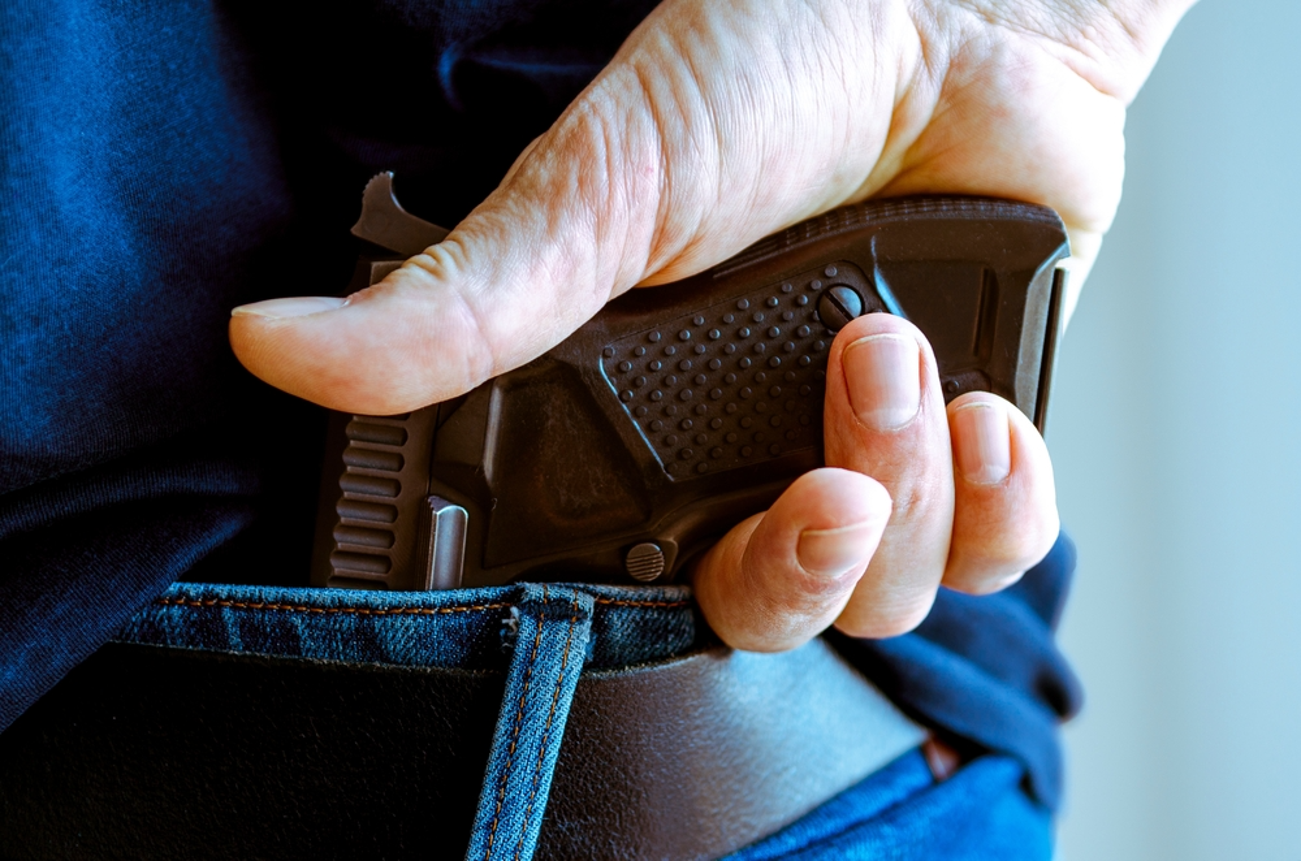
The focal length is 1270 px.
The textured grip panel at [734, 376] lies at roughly 18 cm from the camera.
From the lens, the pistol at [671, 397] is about 18 cm away.
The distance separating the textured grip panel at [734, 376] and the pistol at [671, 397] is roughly 1 cm.
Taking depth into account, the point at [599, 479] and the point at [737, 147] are 5 cm apart.
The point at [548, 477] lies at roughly 18 cm from the camera.
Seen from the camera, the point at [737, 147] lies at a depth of 18 cm.
